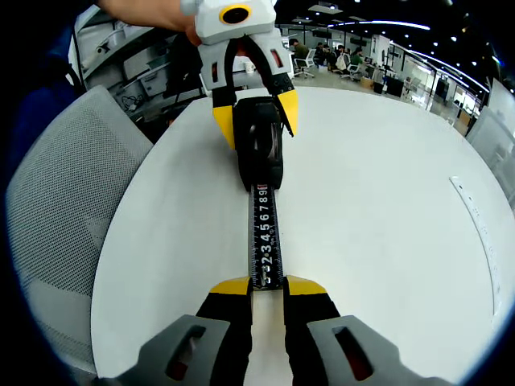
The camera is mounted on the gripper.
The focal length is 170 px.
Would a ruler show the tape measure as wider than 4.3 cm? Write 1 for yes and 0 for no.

0

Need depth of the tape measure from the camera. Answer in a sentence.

Seen from the camera, the tape measure lies at a depth of 11.1 cm.

